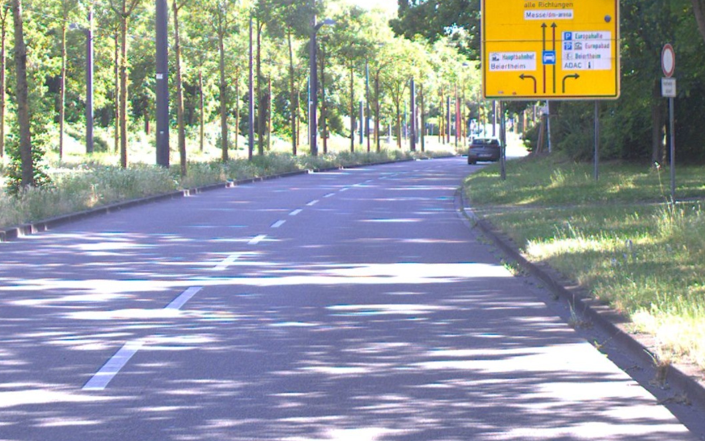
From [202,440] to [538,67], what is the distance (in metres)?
48.0

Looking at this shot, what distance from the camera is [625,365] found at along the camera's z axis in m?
14.8

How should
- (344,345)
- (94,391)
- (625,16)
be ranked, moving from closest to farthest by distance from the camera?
(94,391), (344,345), (625,16)

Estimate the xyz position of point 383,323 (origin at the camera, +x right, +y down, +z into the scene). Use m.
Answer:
(0.24, 0.81, 18.06)

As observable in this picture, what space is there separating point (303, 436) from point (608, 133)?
58153 millimetres

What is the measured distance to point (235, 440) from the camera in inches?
442

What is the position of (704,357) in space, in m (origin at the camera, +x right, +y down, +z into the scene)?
(2.11, 0.82, 13.75)

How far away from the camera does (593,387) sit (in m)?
13.4

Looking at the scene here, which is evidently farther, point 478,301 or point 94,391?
point 478,301

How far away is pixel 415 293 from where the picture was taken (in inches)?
824

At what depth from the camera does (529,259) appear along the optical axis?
88.3ft

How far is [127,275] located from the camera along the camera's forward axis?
23.6m

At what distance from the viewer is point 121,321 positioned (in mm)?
17877

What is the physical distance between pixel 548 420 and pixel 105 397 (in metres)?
2.54

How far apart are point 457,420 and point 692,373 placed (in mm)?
1836

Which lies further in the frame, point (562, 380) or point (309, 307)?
point (309, 307)

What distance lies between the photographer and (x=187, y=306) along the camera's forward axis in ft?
63.7

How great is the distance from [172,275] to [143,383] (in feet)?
34.2

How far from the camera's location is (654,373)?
1428 cm

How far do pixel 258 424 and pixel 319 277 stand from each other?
11.8 metres

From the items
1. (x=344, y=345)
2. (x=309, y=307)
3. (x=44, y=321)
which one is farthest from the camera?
(x=309, y=307)

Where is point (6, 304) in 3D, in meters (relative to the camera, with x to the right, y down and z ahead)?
(-2.94, 0.71, 19.30)

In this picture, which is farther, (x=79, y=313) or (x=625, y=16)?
(x=625, y=16)
